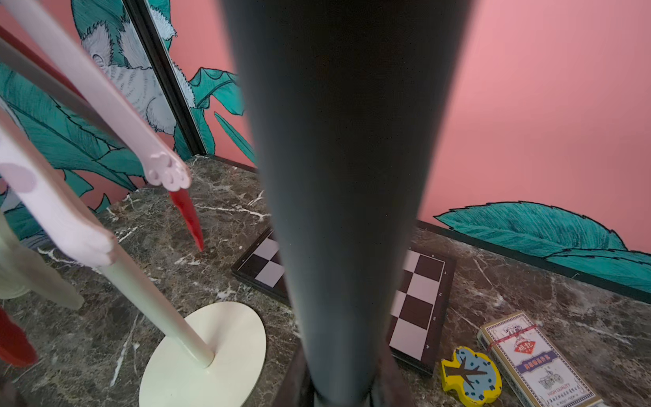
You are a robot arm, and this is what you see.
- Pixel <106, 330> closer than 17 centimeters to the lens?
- No
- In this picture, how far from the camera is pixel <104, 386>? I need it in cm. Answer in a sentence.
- Pixel <104, 386> is at a depth of 31.9 centimeters.
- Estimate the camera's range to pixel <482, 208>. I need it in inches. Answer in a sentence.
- The camera is separated from pixel <482, 208> by 16.1 inches.
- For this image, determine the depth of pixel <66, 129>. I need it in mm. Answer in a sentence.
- Pixel <66, 129> sits 539 millimeters from the camera.
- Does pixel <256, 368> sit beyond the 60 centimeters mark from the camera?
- No
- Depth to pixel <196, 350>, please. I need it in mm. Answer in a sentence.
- Pixel <196, 350> has a depth from the camera of 295 millimeters.
